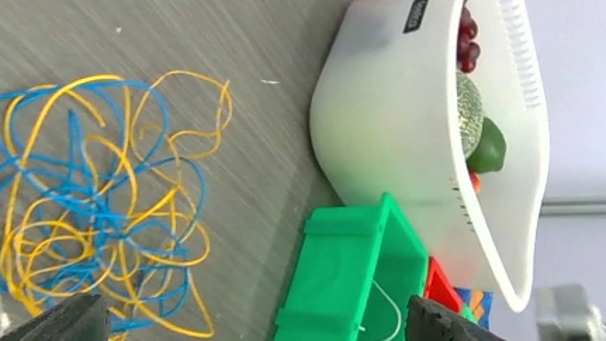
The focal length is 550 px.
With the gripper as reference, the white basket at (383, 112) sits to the right.
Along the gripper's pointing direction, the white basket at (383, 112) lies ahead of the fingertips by 28.8 cm.
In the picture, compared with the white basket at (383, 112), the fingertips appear lower.
